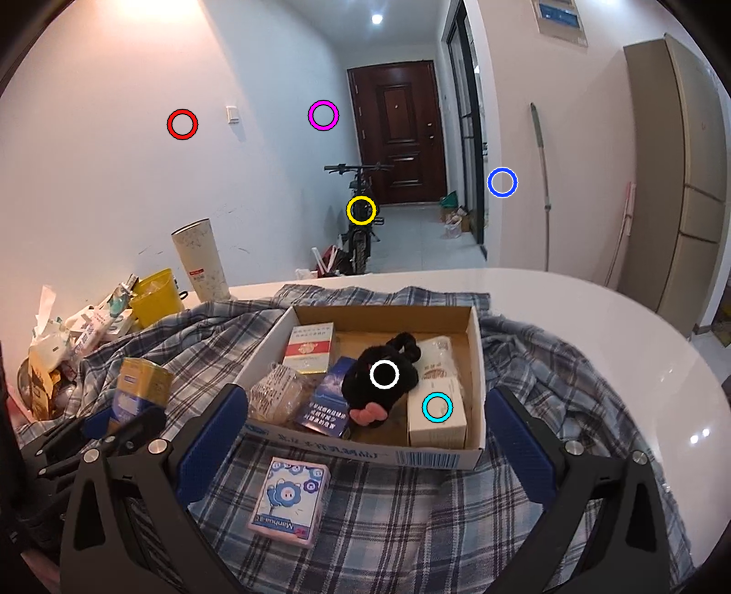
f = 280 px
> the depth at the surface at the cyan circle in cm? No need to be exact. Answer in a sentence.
The surface at the cyan circle sits about 19 cm away.
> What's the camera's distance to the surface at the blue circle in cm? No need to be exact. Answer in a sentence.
It's 121 cm away.
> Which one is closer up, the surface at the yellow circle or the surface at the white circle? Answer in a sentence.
The nearer one is the surface at the white circle.
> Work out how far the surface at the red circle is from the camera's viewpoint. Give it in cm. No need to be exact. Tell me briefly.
Roughly 74 cm from the viewpoint.
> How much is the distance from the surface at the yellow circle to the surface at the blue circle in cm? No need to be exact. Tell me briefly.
Best guess: 139 cm.
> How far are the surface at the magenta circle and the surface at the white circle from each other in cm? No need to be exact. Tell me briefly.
Roughly 279 cm.
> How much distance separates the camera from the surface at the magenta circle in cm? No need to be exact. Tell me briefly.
224 cm, roughly.
